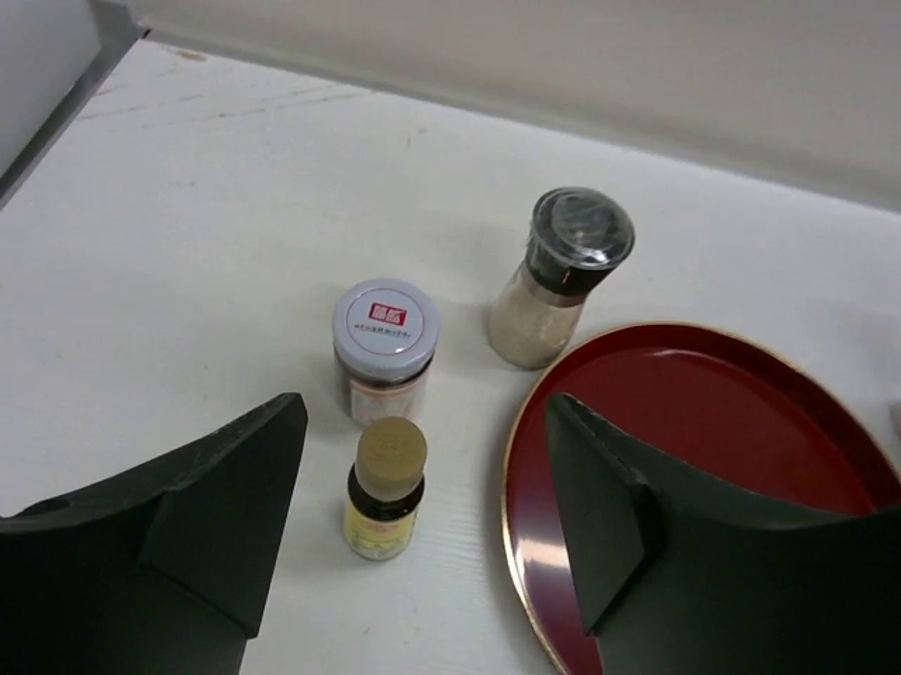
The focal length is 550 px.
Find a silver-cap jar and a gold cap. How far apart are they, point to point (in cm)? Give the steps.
Silver-cap jar: at (386, 322), depth ≈ 31.4 cm
Gold cap: at (389, 464), depth ≈ 21.8 cm
Gap across the image ≈ 6.1 cm
Depth gap = 31.4 - 21.8 = 9.6 cm
Total distance = √(gap across the image² + depth gap²) = √(6.1² + 9.6²) = 11.4 cm
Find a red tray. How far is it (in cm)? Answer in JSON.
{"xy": [693, 390], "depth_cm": 42.9}
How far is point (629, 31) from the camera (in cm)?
50.2
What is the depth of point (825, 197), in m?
0.575
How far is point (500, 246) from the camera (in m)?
0.479
